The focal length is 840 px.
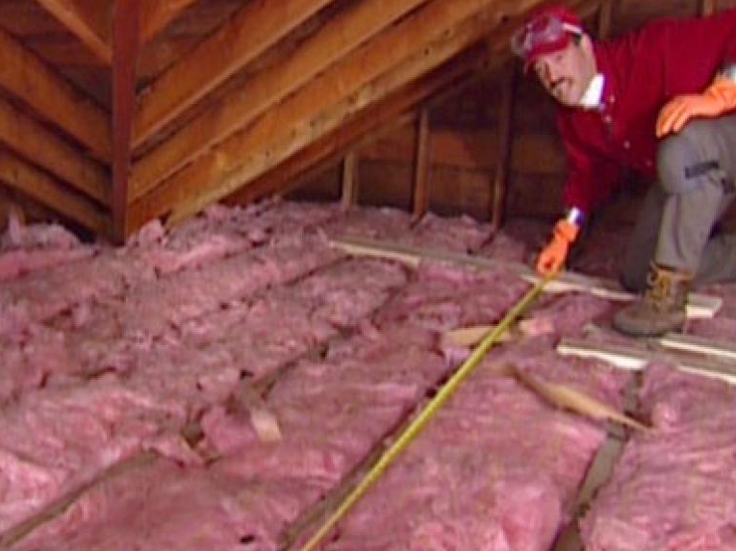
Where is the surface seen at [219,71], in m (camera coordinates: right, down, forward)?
(-0.43, -0.59, 2.46)

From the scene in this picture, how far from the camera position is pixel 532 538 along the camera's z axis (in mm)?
1483

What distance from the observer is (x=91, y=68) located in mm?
2591

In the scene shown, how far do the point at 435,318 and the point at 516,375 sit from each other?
0.53 m

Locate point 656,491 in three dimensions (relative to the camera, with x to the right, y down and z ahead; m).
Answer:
(0.56, 0.42, 1.64)

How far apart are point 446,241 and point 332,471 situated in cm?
198

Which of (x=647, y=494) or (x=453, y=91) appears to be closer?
(x=647, y=494)

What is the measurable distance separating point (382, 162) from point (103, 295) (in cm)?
178

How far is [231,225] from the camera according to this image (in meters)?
3.70

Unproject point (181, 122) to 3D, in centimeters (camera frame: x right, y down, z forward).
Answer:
(-66, -54, 299)

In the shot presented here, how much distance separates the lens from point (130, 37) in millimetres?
2060

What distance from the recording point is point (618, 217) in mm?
3722

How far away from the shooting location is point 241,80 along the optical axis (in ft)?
9.40

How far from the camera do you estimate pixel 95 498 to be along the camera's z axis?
160 centimetres

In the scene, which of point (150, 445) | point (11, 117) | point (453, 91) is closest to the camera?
point (150, 445)

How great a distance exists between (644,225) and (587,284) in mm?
271

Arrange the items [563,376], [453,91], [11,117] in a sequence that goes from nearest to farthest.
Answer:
[563,376]
[11,117]
[453,91]

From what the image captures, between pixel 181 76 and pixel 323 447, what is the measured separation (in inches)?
51.8

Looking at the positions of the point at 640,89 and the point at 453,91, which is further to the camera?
the point at 453,91

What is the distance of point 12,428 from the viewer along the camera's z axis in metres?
1.79

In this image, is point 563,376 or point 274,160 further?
point 274,160

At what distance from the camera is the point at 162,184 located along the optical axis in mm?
3283

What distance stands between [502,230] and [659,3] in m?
1.08
